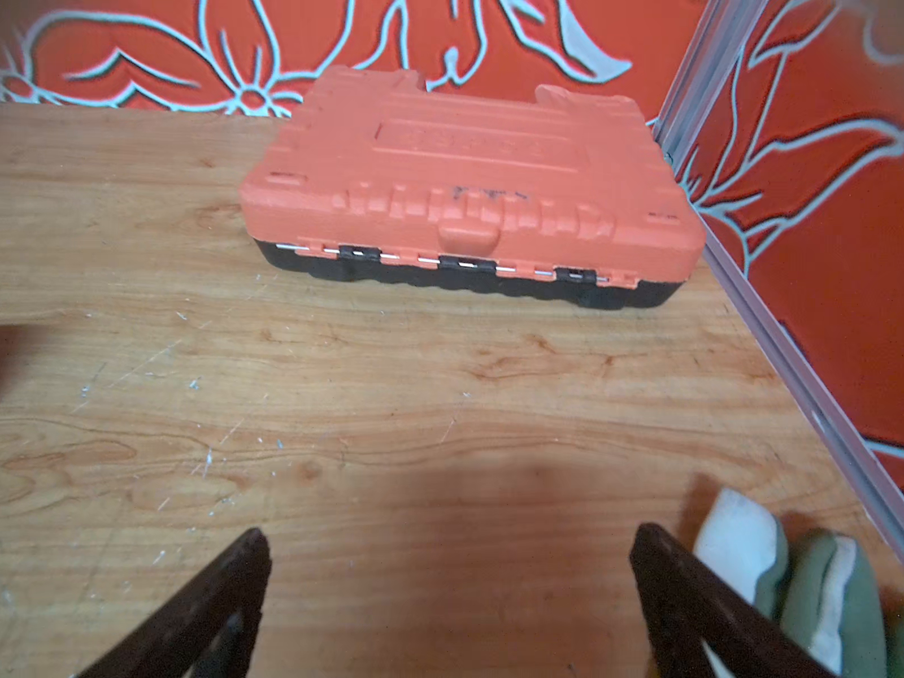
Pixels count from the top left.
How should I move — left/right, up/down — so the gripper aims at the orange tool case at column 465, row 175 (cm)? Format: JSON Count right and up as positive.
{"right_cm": 0.7, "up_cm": 6.3}
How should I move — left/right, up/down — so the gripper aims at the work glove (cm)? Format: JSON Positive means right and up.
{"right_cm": 13.5, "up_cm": -5.7}
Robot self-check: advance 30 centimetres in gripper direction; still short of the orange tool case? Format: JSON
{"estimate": false}
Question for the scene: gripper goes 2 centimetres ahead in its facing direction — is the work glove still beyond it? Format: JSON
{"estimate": true}
